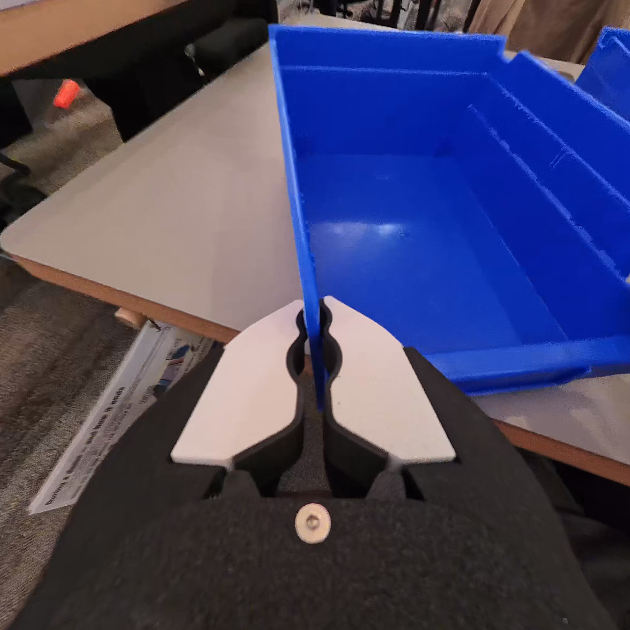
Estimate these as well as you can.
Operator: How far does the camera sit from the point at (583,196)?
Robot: 196mm
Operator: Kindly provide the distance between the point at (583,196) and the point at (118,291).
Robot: 333mm
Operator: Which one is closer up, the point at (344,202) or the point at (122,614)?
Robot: the point at (122,614)
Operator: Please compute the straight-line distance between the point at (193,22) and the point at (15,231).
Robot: 415mm
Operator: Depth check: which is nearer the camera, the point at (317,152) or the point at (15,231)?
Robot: the point at (15,231)
